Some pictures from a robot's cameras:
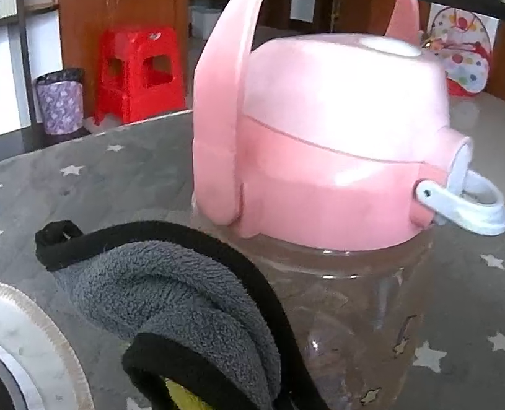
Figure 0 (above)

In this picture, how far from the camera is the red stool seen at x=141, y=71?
About 209.1 cm.
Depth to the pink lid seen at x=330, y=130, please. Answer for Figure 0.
About 14.0 cm.
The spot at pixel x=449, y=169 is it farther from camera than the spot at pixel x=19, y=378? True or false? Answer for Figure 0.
False.
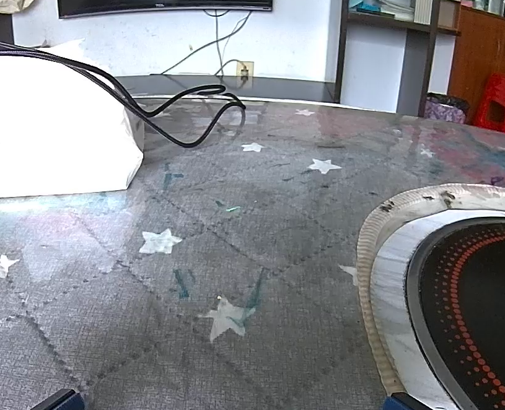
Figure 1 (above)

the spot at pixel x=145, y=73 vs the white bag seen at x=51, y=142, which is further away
The spot at pixel x=145, y=73.
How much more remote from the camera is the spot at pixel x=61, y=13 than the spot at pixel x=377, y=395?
About 193.3 cm.
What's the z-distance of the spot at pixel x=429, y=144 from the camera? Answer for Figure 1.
About 42.3 cm.
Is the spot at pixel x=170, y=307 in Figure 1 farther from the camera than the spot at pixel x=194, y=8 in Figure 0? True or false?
False.
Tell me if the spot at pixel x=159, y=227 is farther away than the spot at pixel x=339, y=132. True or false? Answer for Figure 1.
False.
